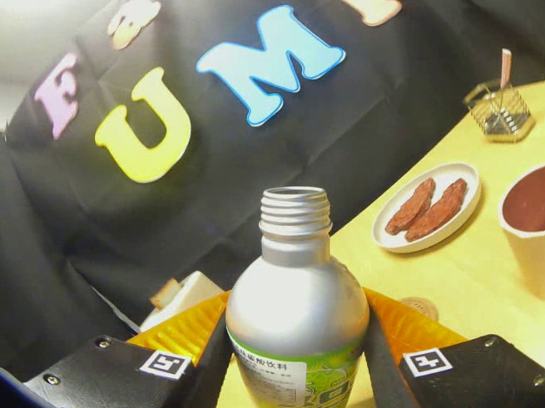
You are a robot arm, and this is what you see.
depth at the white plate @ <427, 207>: 37.5 cm.
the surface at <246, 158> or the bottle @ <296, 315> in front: The bottle @ <296, 315>.
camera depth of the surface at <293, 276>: 10.4 cm.
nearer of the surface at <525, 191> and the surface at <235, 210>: The surface at <525, 191>.
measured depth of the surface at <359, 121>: 60.8 cm.
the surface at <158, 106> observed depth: 64.9 cm.
